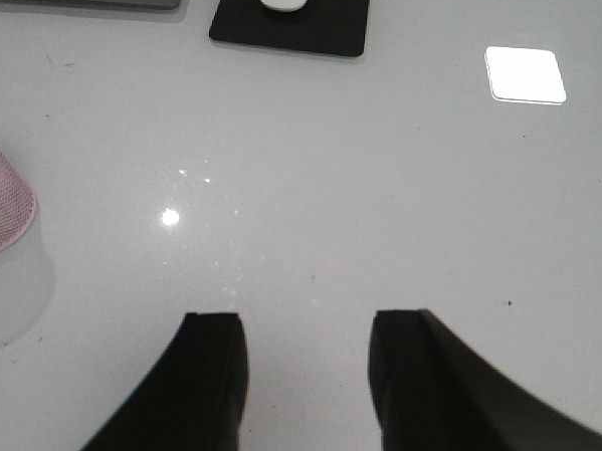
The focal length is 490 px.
- From where the camera sits, does pixel [453, 156] lie nearer than pixel [10, 179]? Answer in JSON.
- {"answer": false}
- What distance is pixel [599, 2] from the camera at? [cm] Answer in JSON.
- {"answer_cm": 57.7}
- Can you tell how far pixel [382, 399] is from the camera? [cm] Answer in JSON.
- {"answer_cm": 9.8}
- I need the actual distance from pixel [453, 156] to pixel [10, 179], not the on-screen one. [cm] Answer in JSON.
- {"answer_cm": 36.7}
- How long would a straight line from pixel [577, 399] to pixel [70, 427] be? [cm] Answer in JSON.
- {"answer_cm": 34.2}
- How far off is pixel [577, 399] from whoever took this picture? [cm] Answer in JSON.
- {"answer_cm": 34.9}
- Estimate depth: pixel [385, 185]. [cm] Answer in JSON.
- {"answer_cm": 43.3}
